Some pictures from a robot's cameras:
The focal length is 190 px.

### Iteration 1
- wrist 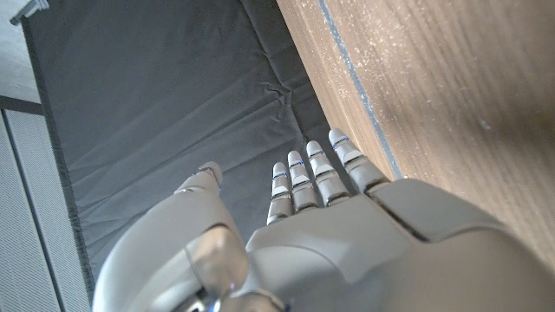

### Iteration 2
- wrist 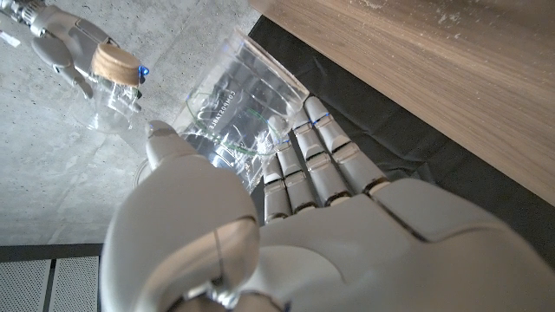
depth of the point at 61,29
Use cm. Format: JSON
{"value_cm": 34.2}
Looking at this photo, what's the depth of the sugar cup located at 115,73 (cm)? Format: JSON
{"value_cm": 31.4}
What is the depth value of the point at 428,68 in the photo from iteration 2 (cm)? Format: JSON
{"value_cm": 26.6}
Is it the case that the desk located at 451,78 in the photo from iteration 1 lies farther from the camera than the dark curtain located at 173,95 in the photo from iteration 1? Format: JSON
{"value": false}
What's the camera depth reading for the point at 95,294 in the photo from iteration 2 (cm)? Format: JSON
{"value_cm": 106.9}
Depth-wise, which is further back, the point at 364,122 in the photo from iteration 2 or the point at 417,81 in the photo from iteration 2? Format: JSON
{"value": "point at 364,122 in the photo from iteration 2"}
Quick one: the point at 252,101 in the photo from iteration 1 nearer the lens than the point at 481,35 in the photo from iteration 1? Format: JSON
{"value": false}
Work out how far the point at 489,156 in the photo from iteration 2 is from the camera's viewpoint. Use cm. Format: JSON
{"value_cm": 29.1}
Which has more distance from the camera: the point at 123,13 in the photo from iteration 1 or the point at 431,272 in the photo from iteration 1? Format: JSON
{"value": "point at 123,13 in the photo from iteration 1"}
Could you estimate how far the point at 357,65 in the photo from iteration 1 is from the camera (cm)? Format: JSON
{"value_cm": 21.4}
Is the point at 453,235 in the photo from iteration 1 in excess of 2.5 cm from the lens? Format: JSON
{"value": true}
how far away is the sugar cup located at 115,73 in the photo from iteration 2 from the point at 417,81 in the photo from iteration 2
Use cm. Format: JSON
{"value_cm": 48.2}
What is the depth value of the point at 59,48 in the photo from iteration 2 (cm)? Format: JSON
{"value_cm": 32.1}
